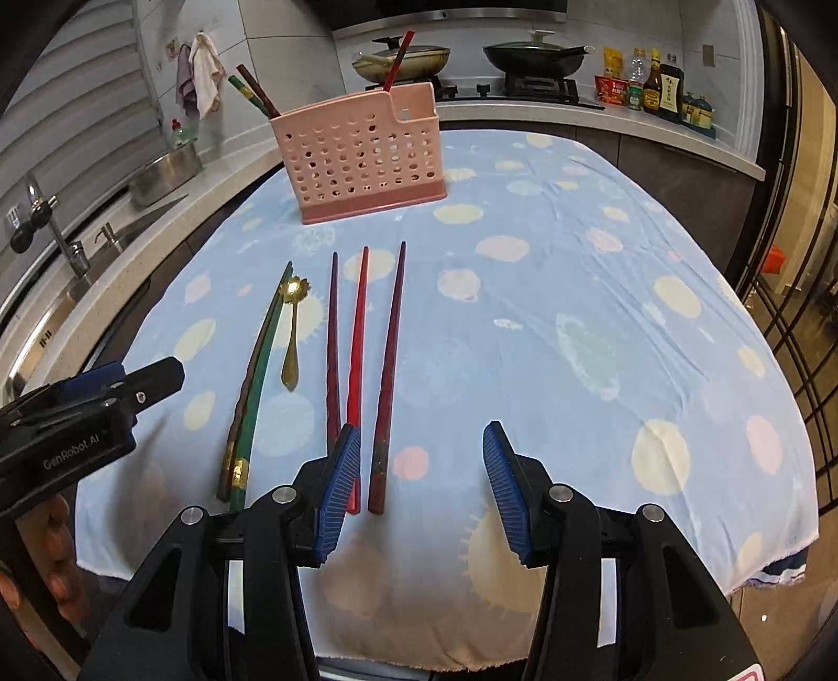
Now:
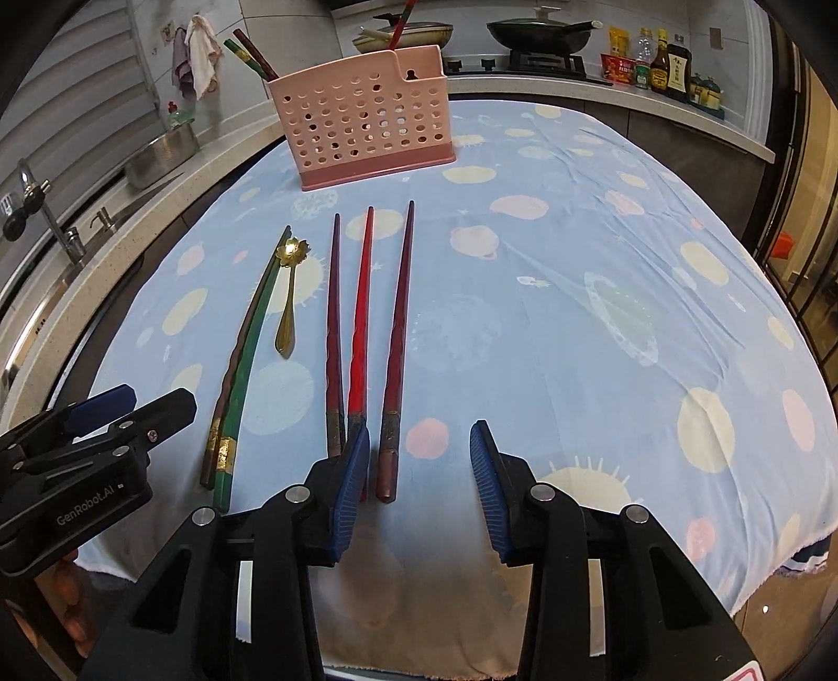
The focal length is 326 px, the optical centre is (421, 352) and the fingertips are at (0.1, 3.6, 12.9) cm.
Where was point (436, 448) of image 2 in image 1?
[418, 471]
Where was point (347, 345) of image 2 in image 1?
[344, 382]
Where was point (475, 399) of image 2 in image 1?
[452, 431]
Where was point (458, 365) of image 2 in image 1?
[438, 401]
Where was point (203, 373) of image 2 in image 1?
[216, 401]
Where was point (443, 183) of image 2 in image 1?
[433, 223]
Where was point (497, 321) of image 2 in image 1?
[474, 362]
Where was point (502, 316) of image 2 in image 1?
[479, 356]
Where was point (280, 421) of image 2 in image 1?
[286, 445]
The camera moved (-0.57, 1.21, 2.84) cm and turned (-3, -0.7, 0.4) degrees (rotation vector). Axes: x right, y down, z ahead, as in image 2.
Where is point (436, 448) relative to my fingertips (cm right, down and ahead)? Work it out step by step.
In image 1: (418, 471)
Lens distortion: too large to triangulate
Depth ~ 13.5 cm
Right of the camera = (x - centre x) * depth / focal length = (436 - 421) * 13.5 / 326 = 0.6 cm
Down from the camera = (y - centre y) * depth / focal length = (448 - 352) * 13.5 / 326 = 4.0 cm
From the fingertips = (right, down, depth) - fingertips = (0.6, 4.0, 13.5) - (0.1, 3.6, 12.9) = (0.5, 0.4, 0.6) cm
Between the fingers? yes
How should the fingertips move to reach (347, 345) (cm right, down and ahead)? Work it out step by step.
In image 1: (344, 382)
Lens distortion: small
Without the rotation = (344, 382) rotated by (3, 0.7, -0.4) degrees = (349, 365)
Parallax in y = 365 - 345 = 20 px
Pixels from centre = 365 - 352 = 13 px
Depth = (focal length * move down - pixels from centre * move ahead) / parallax = (326 * 1.21 - 13 * 2.84) / 20 = (394.46 - 36.92) / 20 = 357.54 / 20 = 17.9 cm
Right of the camera = (x - centre x) * depth / focal length = (347 - 421) * 17.9 / 326 = -4.1 cm
Down from the camera = (y - centre y) * depth / focal length = (345 - 352) * 17.9 / 326 = -0.4 cm
From the fingertips = (right, down, depth) - fingertips = (-4.1, -0.4, 17.9) - (0.1, 3.6, 12.9) = (-4.2, -4.0, 5.0) cm
Between the fingers? no
